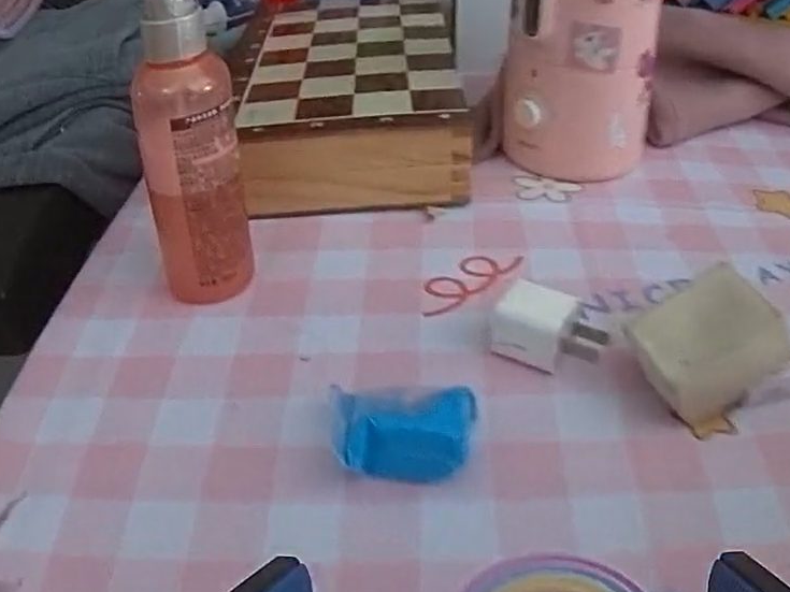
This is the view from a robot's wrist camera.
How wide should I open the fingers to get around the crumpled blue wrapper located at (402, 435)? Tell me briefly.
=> roughly 3.1 centimeters
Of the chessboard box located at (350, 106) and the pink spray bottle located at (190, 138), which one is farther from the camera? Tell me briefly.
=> The farther one is the chessboard box.
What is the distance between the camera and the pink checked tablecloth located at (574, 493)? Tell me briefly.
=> Around 28.1 centimeters.
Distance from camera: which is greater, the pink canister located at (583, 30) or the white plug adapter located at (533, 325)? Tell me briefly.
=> Farther: the pink canister
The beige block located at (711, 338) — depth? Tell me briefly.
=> About 29.7 centimeters.
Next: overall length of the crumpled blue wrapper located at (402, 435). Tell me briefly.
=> That's around 4.9 centimeters.
